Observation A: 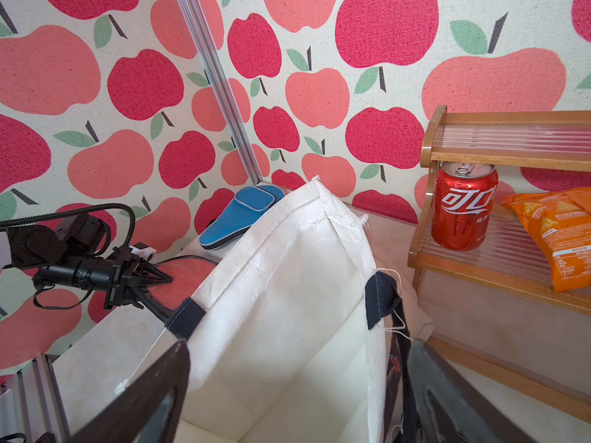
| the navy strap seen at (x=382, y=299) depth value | 8 inches |
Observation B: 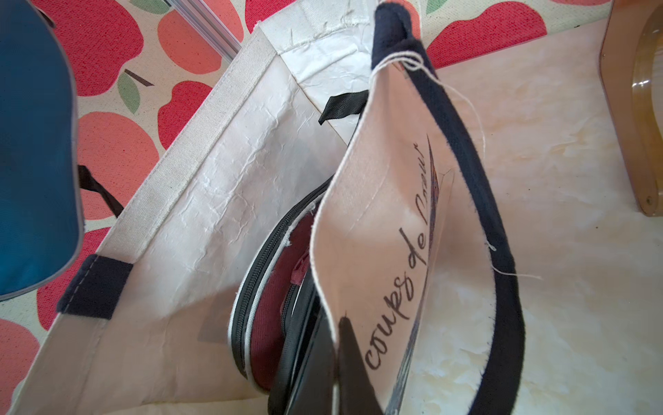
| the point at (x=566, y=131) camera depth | 11 inches |
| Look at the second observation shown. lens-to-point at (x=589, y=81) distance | 11 inches |
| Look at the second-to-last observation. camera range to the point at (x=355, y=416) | 15 inches |
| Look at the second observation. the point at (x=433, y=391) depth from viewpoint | 9 inches |
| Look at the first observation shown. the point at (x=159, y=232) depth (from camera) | 30 inches |
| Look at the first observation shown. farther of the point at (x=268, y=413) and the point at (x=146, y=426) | The point at (x=268, y=413) |
